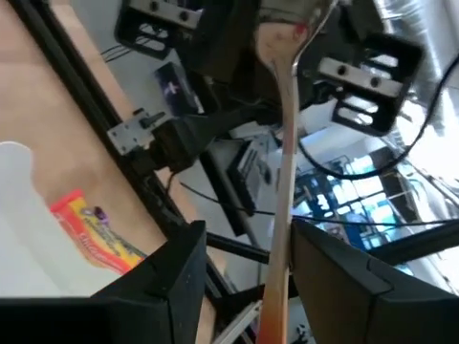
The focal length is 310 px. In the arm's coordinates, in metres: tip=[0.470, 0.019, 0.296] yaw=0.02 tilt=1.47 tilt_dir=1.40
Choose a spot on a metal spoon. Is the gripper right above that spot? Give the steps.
Metal spoon: at (291, 20)
Where the gripper would land: (244, 229)
Gap right in the image: about -0.040 m (measured in the arm's xy plane; from this camera angle, the point appears right of the landing spot)
Gap up in the image: about 0.070 m
Image right, in the arm's axes = (cos(yaw), sin(yaw)) = (cos(0.02), sin(0.02)) = (1.000, 0.020)
Image up, in the arm's axes = (-sin(yaw), cos(yaw)) = (-0.020, 1.000)
Move = gap right * image right + gap up * image up = -0.040 * (1.000, 0.020) + 0.070 * (-0.020, 1.000) = (-0.041, 0.069) m
New position = tip + move = (0.470, 0.019) + (-0.041, 0.069) = (0.429, 0.088) m
Distance to move = sqrt((-0.041)^2 + 0.069^2) = 0.080 m
Lined up (within 0.02 m)? 0.080 >= 0.02, so no
